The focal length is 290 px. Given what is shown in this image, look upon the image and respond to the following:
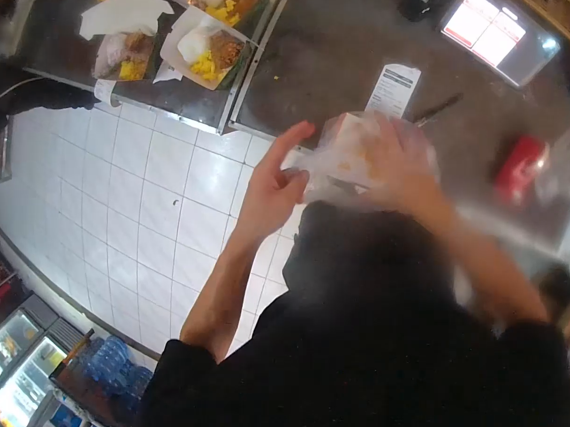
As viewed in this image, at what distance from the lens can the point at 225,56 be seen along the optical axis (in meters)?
0.53

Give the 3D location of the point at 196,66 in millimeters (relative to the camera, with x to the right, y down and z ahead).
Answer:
(-213, -316, 566)

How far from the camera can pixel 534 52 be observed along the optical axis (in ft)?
1.22

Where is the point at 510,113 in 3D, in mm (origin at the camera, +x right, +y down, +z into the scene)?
(523, -241, 501)

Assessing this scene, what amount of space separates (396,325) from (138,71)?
2.445ft

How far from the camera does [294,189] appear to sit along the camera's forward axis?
1.227 feet

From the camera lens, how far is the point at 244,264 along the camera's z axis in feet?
1.22

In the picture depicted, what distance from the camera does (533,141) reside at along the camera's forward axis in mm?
506

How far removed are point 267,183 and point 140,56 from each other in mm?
502

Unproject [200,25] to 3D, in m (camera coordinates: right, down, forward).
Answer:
(-0.204, -0.389, 0.507)

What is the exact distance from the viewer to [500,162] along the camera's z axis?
0.56m

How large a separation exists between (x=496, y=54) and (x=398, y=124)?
31.8cm

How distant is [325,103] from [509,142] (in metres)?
0.47

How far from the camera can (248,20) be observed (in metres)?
0.53

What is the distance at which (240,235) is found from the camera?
36.3 cm

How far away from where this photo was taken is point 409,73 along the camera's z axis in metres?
0.52

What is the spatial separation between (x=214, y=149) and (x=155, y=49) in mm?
968

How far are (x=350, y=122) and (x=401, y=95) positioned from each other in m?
0.17
